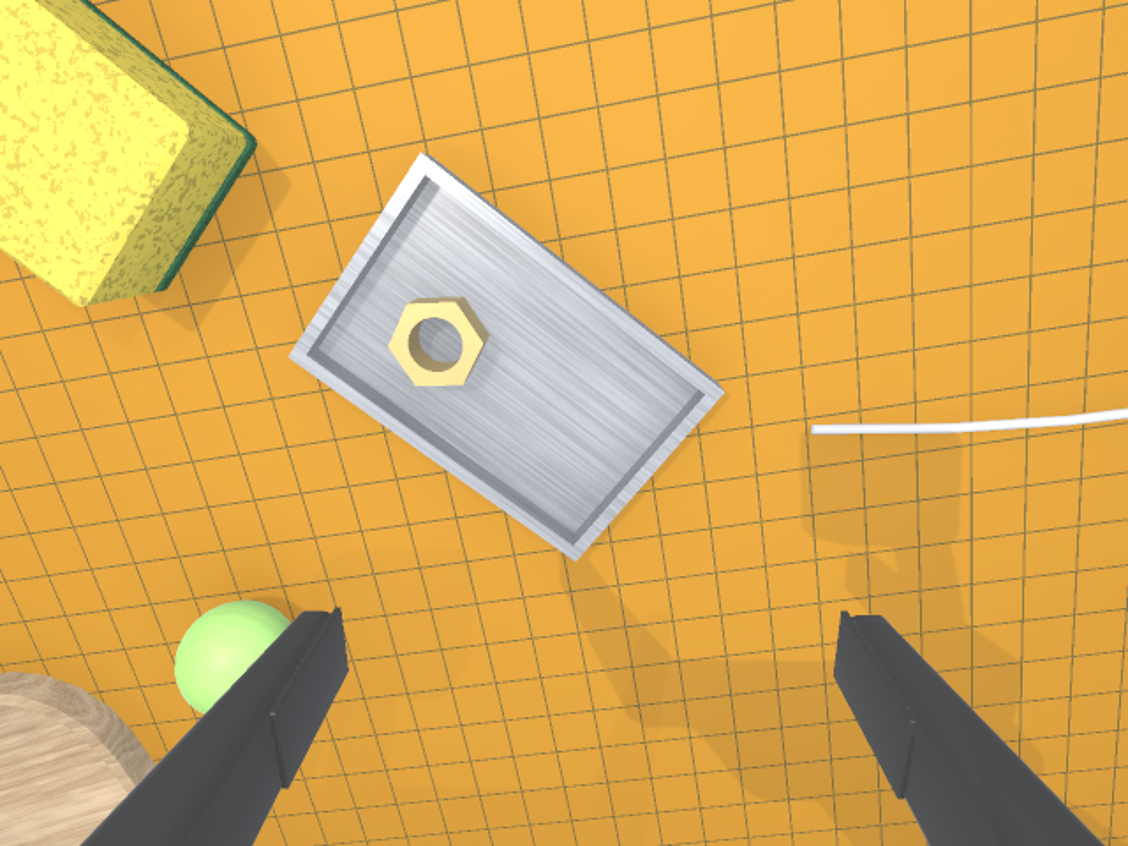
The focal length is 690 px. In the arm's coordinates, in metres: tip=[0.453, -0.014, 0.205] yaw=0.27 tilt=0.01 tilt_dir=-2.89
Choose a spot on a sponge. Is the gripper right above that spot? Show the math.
Sponge: at (103, 154)
Going straight down, the gripper lands at: (592, 428)
Offset right in the picture ≈ -0.124 m
Offset up in the picture ≈ 0.086 m
Picture right, in the arm's axes = (cos(yaw), sin(yaw)) = (cos(0.27), sin(0.27)) = (0.964, 0.267)
Picture up, in the arm's axes = (-sin(yaw), cos(yaw)) = (-0.267, 0.964)
Move = offset right * picture right + offset up * picture up = -0.124 * (0.964, 0.267) + 0.086 * (-0.267, 0.964) = (-0.142, 0.050) m
Target = tip + move = (0.453, -0.014) + (-0.142, 0.050) = (0.311, 0.036) m
Distance to move = sqrt((-0.142)^2 + 0.050^2) = 0.151 m
Lined up (within 0.02 m)? 0.151 >= 0.02, so no
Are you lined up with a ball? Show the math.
Ball: at (224, 649)
Going straight down, the gripper lands at: (592, 428)
Offset right in the picture ≈ -0.121 m
Offset up in the picture ≈ -0.066 m
Picture right, in the arm's axes = (cos(yaw), sin(yaw)) = (cos(0.27), sin(0.27)) = (0.964, 0.267)
Picture up, in the arm's axes = (-sin(yaw), cos(yaw)) = (-0.267, 0.964)
Move = offset right * picture right + offset up * picture up = -0.121 * (0.964, 0.267) + (-0.066) * (-0.267, 0.964) = (-0.099, -0.096) m
Target = tip + move = (0.453, -0.014) + (-0.099, -0.096) = (0.354, -0.110) m
Distance to move = sqrt((-0.099)^2 + (-0.096)^2) = 0.138 m
Lined up (within 0.02 m)? 0.138 >= 0.02, so no
